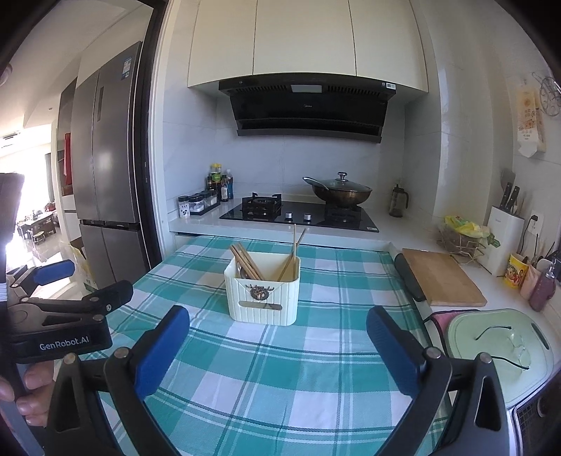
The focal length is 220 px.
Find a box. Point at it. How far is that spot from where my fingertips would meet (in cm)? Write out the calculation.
Where the fingertips would meet: pixel (278, 302), depth ≈ 12.9 cm
Box: pixel (254, 301), depth ≈ 44.7 cm
Forward = object depth - fingertip depth = 44.7 - 12.9 = 31.8 cm
Right of the fingertips ≈ -4.9 cm
Down from the fingertips ≈ 8.9 cm
Straight-line distance = √(forward² + right² + down²) = √(31.8² + (-4.9)² + 8.9²) = 33.4 cm
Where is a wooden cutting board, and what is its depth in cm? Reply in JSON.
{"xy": [441, 277], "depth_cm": 48.8}
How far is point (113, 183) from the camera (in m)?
0.897
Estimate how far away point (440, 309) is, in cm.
38.6
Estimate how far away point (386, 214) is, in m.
1.164
